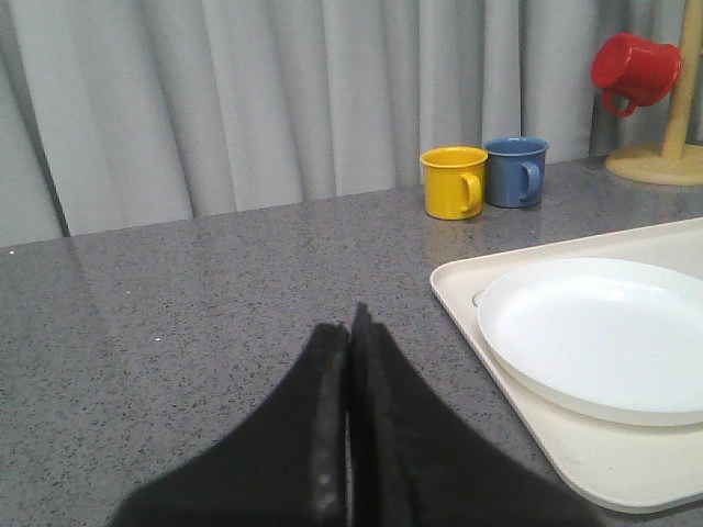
[INFO] camera depth of the surface at (555, 37): 71 centimetres.
[INFO] distance camera to the surface at (505, 392): 34 centimetres.
[INFO] distance camera to the surface at (483, 284): 49 centimetres.
[INFO] measured depth of the surface at (375, 237): 61 centimetres.
[INFO] the surface at (327, 479) camera range: 6 centimetres.
[INFO] true distance the surface at (171, 260) to the surface at (555, 37): 56 centimetres.
